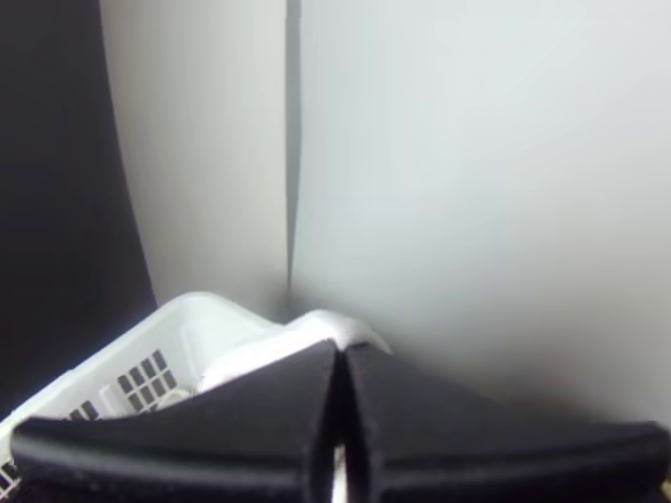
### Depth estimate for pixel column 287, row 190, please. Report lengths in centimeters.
Roughly 77.1 centimeters.

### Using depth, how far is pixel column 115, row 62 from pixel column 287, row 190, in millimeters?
Just about 555 millimeters.

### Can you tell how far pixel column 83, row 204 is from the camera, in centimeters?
100.6 centimeters.

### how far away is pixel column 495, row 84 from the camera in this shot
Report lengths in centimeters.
Estimated at 47.7 centimeters.

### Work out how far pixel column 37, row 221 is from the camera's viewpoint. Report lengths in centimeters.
Approximately 90.4 centimeters.

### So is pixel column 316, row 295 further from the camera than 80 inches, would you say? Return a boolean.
False

